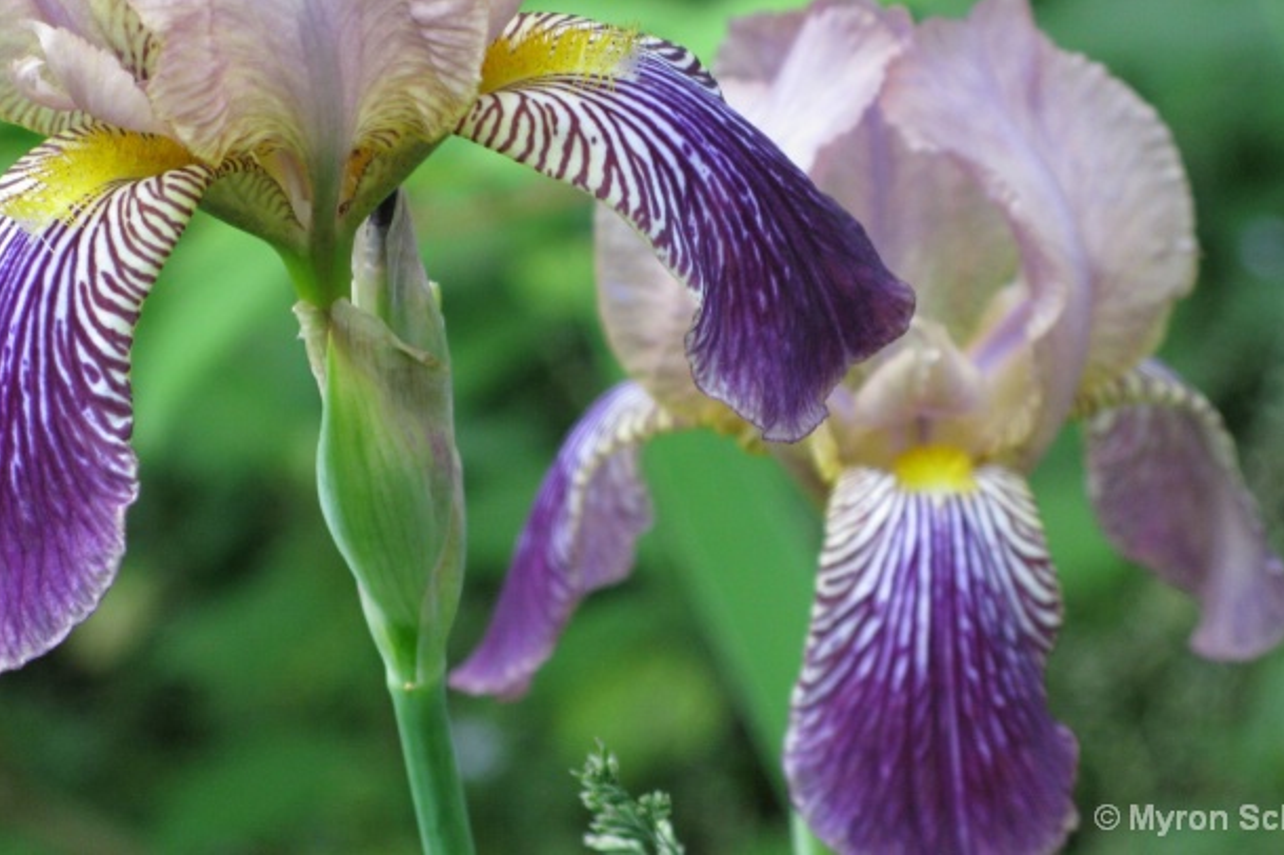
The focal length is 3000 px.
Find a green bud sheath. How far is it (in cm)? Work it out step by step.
Pixel: (390, 447)
Edges: (373, 215), (411, 683)
Apparent size = √((411 − 373)² + (683 − 215)²) = 470 px
True size ≈ 5.2 cm
Distance = focal length × true size / apparent size = 3000 × 5.2 / 470 = 33.2 cm
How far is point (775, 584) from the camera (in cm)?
41.2
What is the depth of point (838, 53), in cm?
36.4
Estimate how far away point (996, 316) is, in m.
0.382
